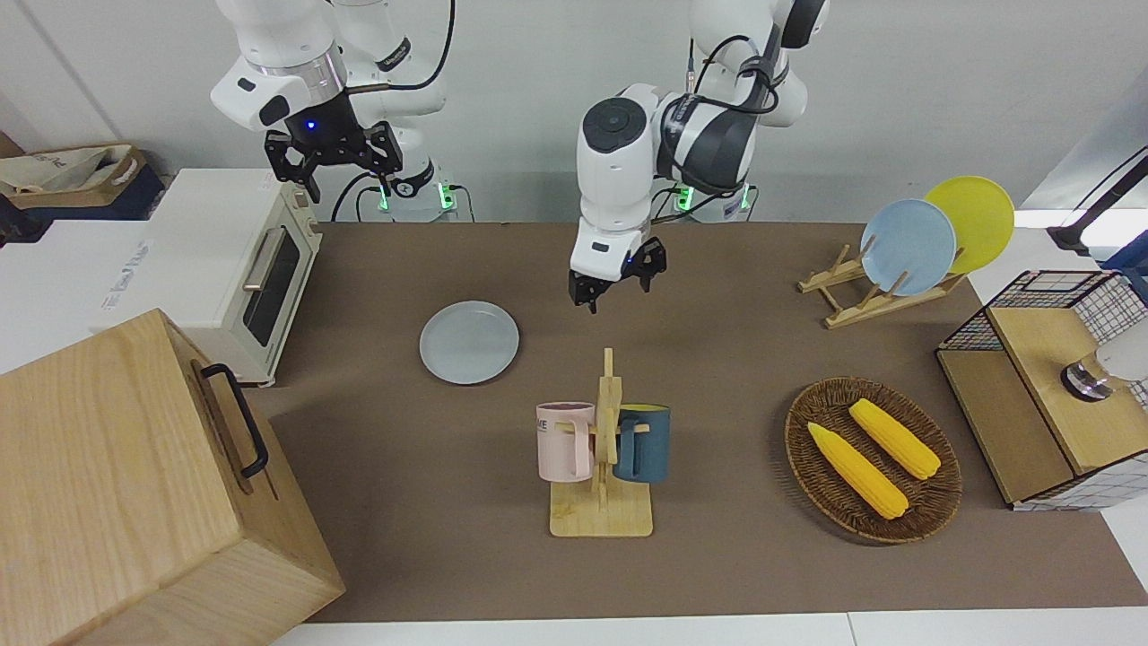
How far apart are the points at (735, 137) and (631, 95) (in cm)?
12.9
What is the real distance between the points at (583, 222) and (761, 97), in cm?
25.9
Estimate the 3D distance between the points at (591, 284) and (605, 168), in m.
0.255
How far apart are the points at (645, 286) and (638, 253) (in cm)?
13.2
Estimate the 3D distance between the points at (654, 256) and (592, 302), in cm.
11.7
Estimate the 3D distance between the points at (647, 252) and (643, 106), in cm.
23.9
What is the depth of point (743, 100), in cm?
64.6
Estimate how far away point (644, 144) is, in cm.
59.4
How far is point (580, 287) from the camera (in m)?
0.793
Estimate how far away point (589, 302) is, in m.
0.837
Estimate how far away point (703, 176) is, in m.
0.628
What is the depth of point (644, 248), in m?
0.807
